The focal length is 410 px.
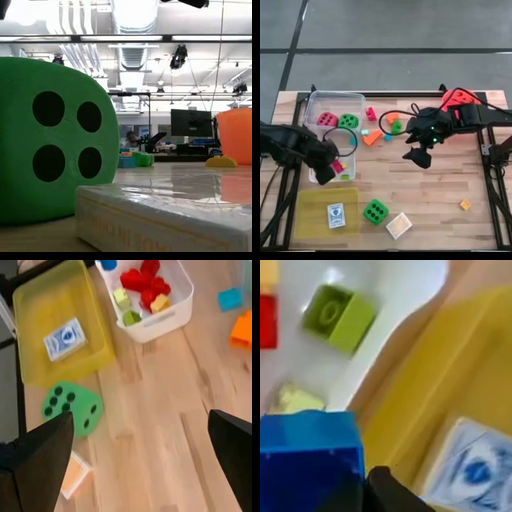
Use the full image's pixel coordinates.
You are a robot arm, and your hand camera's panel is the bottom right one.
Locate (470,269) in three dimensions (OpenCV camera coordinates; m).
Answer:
(0.054, -0.078, 0.289)

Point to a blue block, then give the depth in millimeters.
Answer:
(299, 486), 105 millimeters

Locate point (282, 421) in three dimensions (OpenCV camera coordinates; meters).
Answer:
(-0.034, 0.012, 0.131)

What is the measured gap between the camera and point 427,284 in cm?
20.8

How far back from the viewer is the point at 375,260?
0.256m

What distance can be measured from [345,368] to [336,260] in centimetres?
6.8

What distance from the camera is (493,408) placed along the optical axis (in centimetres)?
31.5

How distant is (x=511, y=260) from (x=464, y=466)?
14.4 cm

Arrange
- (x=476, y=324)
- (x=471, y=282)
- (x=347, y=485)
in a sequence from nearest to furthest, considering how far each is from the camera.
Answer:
(x=347, y=485) → (x=476, y=324) → (x=471, y=282)

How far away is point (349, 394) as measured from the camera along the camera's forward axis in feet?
0.736

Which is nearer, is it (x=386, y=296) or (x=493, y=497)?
(x=386, y=296)

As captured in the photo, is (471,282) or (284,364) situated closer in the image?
(284,364)

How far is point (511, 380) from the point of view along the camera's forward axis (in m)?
0.316

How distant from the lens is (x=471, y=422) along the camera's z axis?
28.9cm

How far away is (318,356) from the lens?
259 mm

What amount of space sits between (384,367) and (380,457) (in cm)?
7.1

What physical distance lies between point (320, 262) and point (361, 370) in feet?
0.251

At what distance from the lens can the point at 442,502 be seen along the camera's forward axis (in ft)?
0.962

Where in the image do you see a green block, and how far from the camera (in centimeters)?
(339, 318), 23.2 centimeters
